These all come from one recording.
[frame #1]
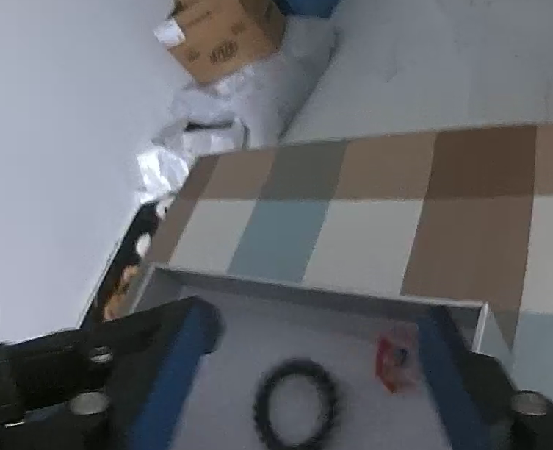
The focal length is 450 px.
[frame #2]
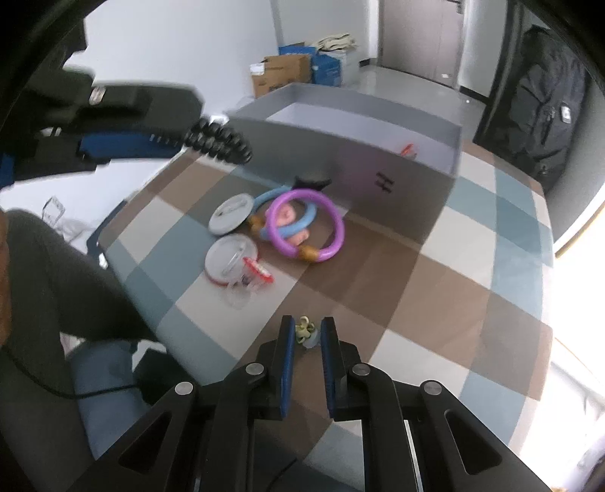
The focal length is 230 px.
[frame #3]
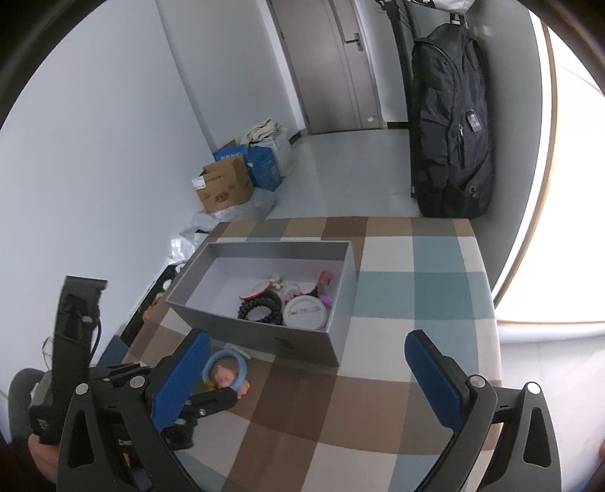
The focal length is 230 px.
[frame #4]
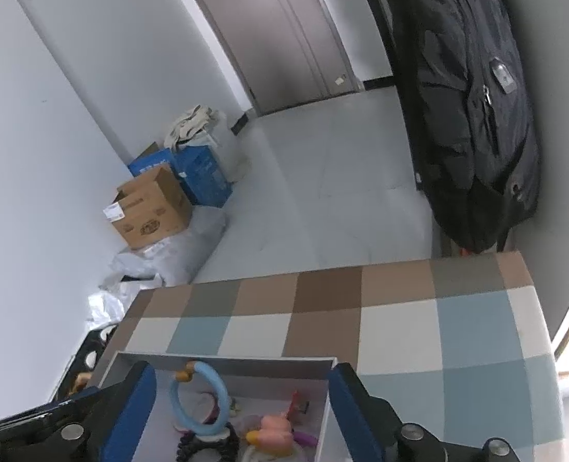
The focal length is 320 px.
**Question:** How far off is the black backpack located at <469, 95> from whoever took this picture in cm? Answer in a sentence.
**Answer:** The estimated depth of the black backpack located at <469, 95> from the camera is 28.2 centimeters.

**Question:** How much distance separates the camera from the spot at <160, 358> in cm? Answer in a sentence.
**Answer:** The camera sees the spot at <160, 358> at a depth of 20.6 centimeters.

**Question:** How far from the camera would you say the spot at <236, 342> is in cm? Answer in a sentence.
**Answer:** Seen from the camera, the spot at <236, 342> lies at a depth of 27.2 centimeters.

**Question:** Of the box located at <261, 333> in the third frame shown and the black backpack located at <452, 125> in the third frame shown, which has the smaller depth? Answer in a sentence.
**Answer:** Of the box located at <261, 333> in the third frame shown and the black backpack located at <452, 125> in the third frame shown, the one in front from the camera's view is the box.

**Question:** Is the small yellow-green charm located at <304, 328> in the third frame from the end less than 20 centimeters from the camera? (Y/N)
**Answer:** Y

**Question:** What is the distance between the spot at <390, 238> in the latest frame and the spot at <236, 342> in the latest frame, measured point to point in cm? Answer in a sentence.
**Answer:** The spot at <236, 342> in the latest frame lies at a distance from the spot at <390, 238> in the latest frame of about 74.9 centimeters.

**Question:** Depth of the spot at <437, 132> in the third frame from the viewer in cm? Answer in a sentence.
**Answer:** From where the picture was taken, the spot at <437, 132> in the third frame is about 32.6 centimeters away.

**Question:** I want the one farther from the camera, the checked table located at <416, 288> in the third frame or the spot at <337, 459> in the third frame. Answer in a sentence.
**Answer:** In terms of distance to the camera, between the checked table located at <416, 288> in the third frame and the spot at <337, 459> in the third frame the larger belongs to the checked table located at <416, 288> in the third frame.

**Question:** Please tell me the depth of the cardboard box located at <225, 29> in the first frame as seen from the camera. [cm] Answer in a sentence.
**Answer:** The distance from the camera to the cardboard box located at <225, 29> in the first frame comes out to 103.6 centimeters.

